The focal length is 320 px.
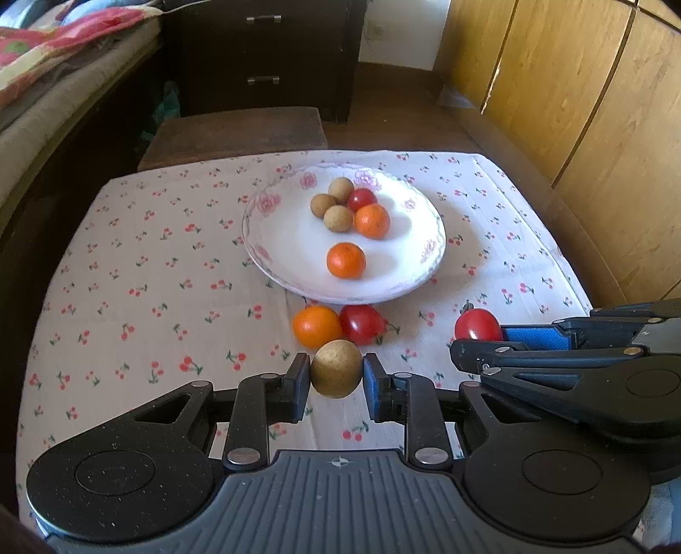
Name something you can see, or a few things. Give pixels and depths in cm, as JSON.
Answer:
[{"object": "cherry-print cloth", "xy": [149, 298], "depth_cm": 24.5}, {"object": "dark wooden stool", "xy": [238, 132], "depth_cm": 41.8}, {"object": "tan longan", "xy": [336, 374], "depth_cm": 13.9}, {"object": "tomato", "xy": [362, 324], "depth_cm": 22.9}, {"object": "white flowered plate", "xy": [277, 239], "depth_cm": 28.8}]

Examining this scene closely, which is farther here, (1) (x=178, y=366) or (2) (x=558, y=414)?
(1) (x=178, y=366)

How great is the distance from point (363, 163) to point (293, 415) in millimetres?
350

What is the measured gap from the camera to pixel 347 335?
234 millimetres

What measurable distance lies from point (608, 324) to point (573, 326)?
0.85 inches

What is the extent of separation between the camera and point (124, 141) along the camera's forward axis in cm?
47.1

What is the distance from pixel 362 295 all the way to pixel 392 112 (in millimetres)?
1044

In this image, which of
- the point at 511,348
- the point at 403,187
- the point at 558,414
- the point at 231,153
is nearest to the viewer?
the point at 558,414

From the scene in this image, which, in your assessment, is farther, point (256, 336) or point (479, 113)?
point (479, 113)

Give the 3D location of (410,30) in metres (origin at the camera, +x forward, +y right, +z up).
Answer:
(0.975, 0.294, 1.067)

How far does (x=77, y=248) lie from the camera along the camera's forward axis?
0.870 ft

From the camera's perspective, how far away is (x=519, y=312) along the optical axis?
275mm

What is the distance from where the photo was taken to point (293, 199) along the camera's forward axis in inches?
12.55

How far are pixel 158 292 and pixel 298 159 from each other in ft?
0.776

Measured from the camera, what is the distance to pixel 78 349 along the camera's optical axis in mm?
202

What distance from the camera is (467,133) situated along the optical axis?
1.038 m

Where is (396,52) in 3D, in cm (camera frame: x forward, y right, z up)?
(105.8, 23.8, 99.2)

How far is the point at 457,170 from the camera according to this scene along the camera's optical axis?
1.332 ft
